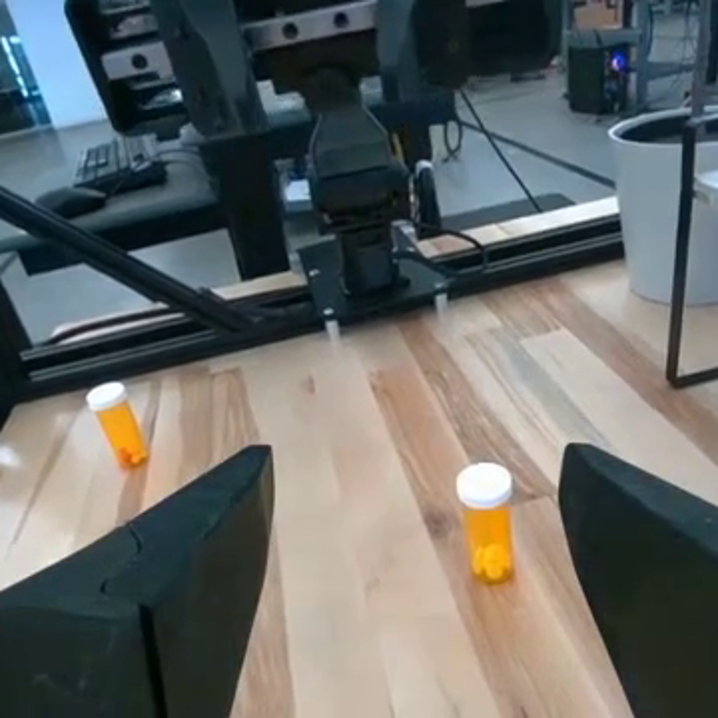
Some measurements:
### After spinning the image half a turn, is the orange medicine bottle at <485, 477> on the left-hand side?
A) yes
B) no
A

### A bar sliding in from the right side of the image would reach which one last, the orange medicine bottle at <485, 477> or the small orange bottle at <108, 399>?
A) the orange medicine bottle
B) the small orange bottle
B

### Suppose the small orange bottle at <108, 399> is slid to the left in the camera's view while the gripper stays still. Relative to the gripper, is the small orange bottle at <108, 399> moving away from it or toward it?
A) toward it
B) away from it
B

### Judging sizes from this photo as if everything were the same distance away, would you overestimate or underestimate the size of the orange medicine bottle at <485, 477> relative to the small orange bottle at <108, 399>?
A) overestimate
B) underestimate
A

